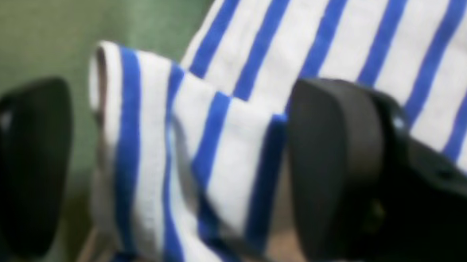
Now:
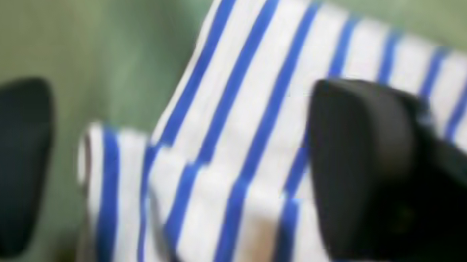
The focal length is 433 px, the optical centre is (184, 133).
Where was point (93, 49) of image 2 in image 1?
out of view
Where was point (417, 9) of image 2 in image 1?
out of view
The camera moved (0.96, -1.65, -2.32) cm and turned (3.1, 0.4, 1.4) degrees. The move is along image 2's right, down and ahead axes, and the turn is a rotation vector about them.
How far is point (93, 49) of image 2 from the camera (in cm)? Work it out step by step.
Match in image 1: out of view, so can't triangulate
Depth by eye ~ 19.1 cm
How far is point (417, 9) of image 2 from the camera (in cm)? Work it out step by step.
Match in image 1: out of view, so can't triangulate
Depth by eye ~ 20.1 cm
